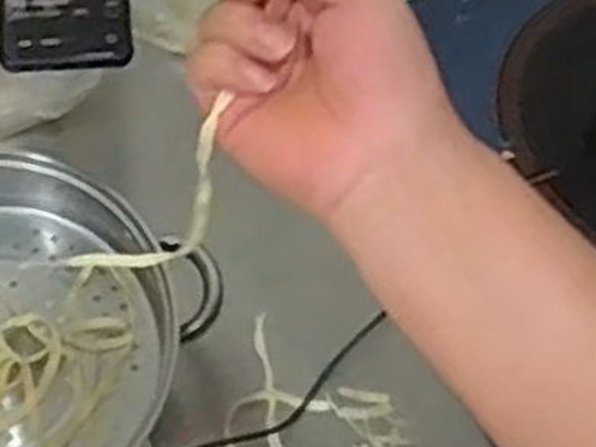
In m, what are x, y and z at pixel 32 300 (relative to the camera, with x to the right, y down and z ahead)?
(-0.174, 0.052, 0.694)

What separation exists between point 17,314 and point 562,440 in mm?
371

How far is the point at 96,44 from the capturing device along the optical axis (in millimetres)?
608

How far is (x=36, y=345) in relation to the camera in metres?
0.674

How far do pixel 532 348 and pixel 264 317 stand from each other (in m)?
0.337

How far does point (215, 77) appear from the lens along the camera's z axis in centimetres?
45.1

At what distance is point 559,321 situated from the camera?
42.0cm

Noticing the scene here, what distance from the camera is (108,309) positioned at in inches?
27.39

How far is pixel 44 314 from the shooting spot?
2.259 ft

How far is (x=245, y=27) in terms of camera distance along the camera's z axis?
44.5 centimetres

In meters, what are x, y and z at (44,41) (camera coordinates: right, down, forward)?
(-0.146, -0.105, 0.602)

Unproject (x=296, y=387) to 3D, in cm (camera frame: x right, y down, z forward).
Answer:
(-0.5, 10.6, 72.9)

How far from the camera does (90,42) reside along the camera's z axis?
1.986 feet

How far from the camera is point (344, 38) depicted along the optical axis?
1.416 feet
